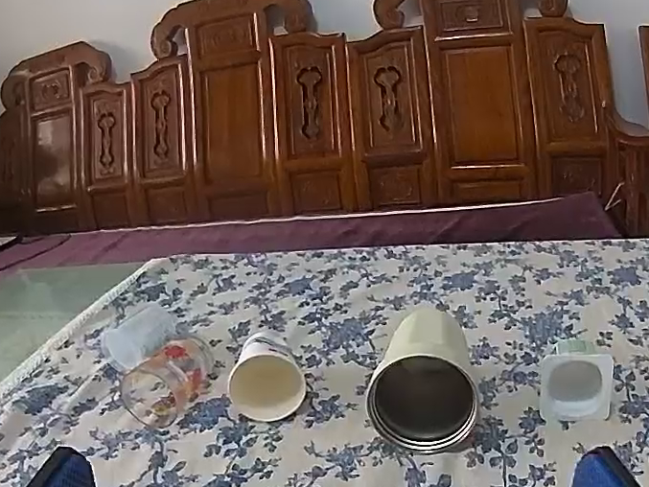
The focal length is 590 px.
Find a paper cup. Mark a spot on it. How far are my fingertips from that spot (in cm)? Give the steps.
Where the fingertips would meet: at (338, 453), depth ≈ 12.9 cm
Paper cup: at (265, 378), depth ≈ 54.5 cm
Ahead = object depth − fingertip depth = 54.5 − 12.9 = 41.6 cm
Right of the fingertips ≈ -6.5 cm
Down from the fingertips ≈ 4.6 cm
Total distance = √(ahead² + right² + down²) = √(41.6² + (-6.5)² + 4.6²) = 42.4 cm
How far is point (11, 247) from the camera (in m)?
1.786
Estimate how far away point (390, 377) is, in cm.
48.8
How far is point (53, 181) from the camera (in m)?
1.900
